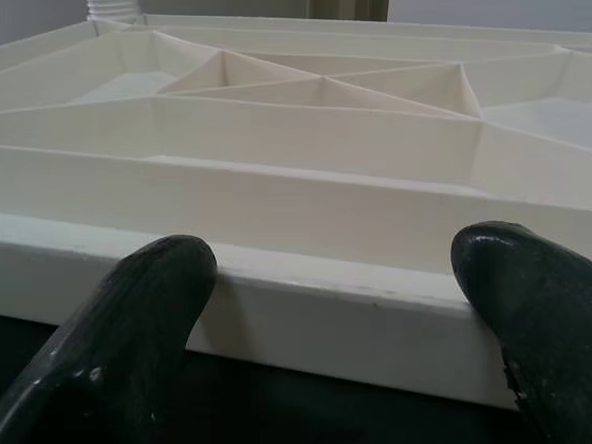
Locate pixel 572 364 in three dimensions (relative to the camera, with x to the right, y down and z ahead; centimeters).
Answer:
(4.1, 2.1, 6.4)

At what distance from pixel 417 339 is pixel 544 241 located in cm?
3.4

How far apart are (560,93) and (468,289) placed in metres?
0.19

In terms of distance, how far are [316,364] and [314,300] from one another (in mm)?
22

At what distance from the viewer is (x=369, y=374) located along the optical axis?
105mm

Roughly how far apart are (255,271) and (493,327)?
0.05 meters

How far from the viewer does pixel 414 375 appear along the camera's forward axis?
0.332ft

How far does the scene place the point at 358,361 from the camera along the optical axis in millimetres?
103

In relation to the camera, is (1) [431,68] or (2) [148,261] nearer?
(2) [148,261]

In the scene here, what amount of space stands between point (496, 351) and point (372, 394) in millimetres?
32

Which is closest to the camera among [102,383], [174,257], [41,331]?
[102,383]

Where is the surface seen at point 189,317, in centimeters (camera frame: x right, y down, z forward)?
(-2.1, 1.9, 8.6)

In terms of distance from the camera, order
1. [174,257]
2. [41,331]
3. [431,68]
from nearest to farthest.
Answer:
[174,257], [41,331], [431,68]

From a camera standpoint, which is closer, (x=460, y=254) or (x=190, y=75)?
(x=460, y=254)

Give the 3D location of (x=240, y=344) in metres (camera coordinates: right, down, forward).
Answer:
(-0.014, 0.031, 0.110)

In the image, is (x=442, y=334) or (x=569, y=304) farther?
(x=442, y=334)

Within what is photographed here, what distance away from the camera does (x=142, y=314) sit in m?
0.07

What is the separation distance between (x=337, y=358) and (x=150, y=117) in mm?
120

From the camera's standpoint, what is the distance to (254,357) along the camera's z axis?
112 mm

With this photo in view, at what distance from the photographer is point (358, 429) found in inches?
3.92

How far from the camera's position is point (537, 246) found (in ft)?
0.25

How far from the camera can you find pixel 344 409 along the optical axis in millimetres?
104

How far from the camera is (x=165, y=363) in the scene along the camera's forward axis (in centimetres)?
7.4
